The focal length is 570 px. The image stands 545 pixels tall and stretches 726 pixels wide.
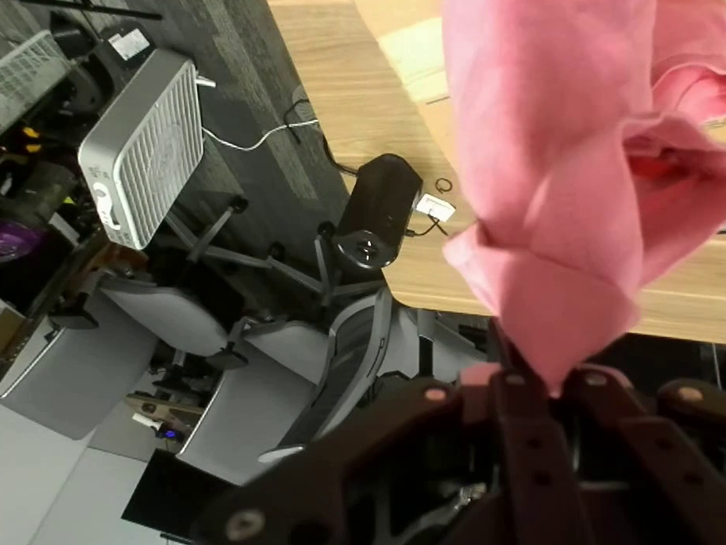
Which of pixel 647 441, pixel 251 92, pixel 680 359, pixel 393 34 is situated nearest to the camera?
pixel 647 441

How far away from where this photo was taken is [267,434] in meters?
2.476

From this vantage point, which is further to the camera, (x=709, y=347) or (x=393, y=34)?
(x=709, y=347)

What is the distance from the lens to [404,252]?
3.927 ft

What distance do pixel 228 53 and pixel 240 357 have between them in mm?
1119

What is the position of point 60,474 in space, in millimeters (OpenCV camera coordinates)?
(-1745, 1173, 3515)

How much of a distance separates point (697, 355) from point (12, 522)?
361.2 centimetres

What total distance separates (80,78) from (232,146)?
21.33 inches

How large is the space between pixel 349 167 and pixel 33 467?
3263 mm

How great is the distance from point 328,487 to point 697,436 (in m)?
0.073

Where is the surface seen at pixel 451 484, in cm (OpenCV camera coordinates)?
(1.9, 4.6, 12.2)

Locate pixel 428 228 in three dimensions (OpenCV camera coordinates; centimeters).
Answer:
(12.6, -8.5, 109.4)

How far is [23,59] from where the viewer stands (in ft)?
6.894

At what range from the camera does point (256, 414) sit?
2.469 meters

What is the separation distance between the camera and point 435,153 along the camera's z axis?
0.939 m

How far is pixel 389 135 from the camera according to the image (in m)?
0.939

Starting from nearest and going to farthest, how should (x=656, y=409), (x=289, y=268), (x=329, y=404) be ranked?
(x=656, y=409) < (x=329, y=404) < (x=289, y=268)

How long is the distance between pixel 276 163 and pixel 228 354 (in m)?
0.771

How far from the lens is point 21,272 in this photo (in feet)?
8.468

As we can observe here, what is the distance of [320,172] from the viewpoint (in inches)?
87.83

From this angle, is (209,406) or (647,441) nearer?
(647,441)

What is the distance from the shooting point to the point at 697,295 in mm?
1032

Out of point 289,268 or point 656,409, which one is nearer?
point 656,409
